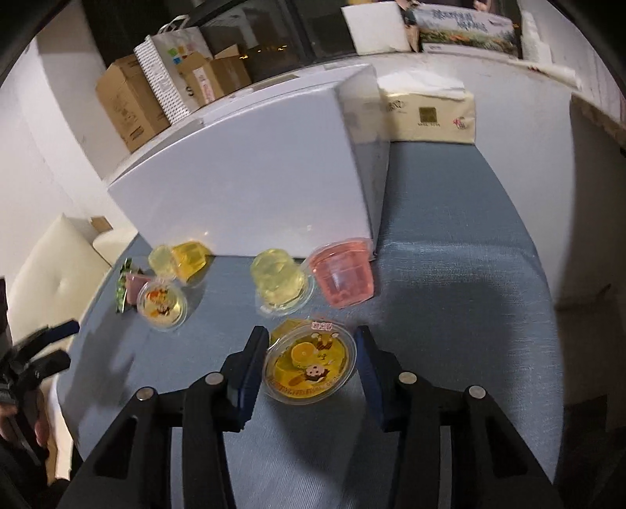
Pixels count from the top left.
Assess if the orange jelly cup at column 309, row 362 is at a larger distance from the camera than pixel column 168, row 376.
no
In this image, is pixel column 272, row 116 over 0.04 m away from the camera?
yes
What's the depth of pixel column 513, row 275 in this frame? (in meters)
Somewhere near 0.123 m.
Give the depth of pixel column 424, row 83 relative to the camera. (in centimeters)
Looks like 20.4 cm.
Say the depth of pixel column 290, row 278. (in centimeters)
I'd estimate 16.1 cm.
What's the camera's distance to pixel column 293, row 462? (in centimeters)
Close to 9.9 cm.
